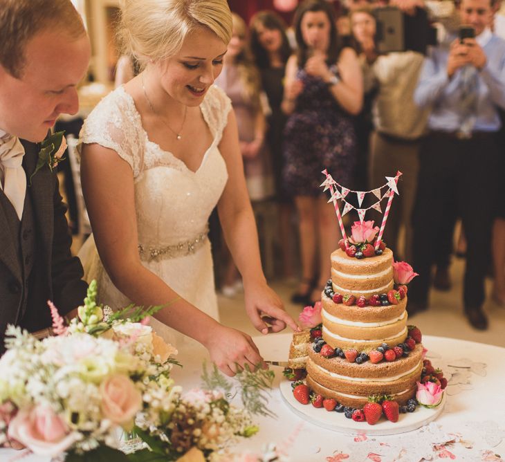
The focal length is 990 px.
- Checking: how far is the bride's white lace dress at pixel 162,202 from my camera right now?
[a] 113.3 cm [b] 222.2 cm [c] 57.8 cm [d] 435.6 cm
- [b] 222.2 cm
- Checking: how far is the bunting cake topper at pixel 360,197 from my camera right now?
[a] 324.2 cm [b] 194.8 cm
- [b] 194.8 cm
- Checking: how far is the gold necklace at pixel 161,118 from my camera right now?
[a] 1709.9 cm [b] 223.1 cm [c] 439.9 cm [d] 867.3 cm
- [b] 223.1 cm
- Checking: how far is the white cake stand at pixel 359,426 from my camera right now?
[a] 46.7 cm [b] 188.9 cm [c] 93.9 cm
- [b] 188.9 cm
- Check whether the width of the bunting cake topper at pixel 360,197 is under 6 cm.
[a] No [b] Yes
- [a] No
